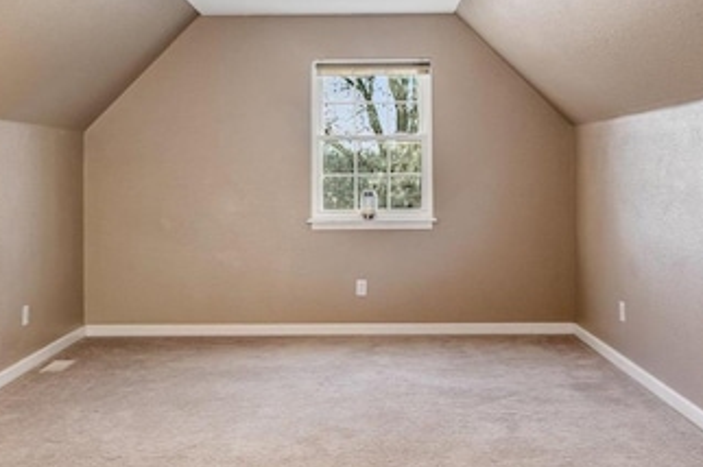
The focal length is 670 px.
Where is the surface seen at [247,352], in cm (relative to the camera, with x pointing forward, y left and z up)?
(471, 72, -81)

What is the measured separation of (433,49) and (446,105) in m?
0.44

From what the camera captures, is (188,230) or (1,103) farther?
(188,230)

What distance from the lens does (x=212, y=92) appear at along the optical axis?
16.6ft

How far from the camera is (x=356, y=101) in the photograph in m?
5.22

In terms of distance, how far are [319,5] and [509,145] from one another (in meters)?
1.76

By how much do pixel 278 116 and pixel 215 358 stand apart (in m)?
1.85

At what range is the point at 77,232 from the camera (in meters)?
5.06

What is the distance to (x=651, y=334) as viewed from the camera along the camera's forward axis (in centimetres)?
384

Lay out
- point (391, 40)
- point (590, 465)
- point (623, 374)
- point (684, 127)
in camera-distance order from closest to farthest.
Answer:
point (590, 465)
point (684, 127)
point (623, 374)
point (391, 40)

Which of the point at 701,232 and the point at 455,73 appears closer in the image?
the point at 701,232

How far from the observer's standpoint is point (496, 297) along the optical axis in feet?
16.9

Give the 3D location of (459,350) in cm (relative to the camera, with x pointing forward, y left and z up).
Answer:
(471, -75, -80)

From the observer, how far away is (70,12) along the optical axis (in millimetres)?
3476

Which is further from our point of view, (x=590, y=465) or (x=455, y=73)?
(x=455, y=73)

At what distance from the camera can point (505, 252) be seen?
5.11 meters

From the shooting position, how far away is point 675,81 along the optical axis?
323 centimetres

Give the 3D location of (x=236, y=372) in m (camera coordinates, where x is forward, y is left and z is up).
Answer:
(4.26, 0.71, -0.86)

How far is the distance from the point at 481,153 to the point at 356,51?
1.22 m

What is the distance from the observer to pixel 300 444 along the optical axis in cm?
313

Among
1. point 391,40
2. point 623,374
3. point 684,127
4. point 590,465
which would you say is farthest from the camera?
point 391,40

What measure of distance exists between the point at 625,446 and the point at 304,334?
2.61m

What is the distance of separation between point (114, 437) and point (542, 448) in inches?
77.2
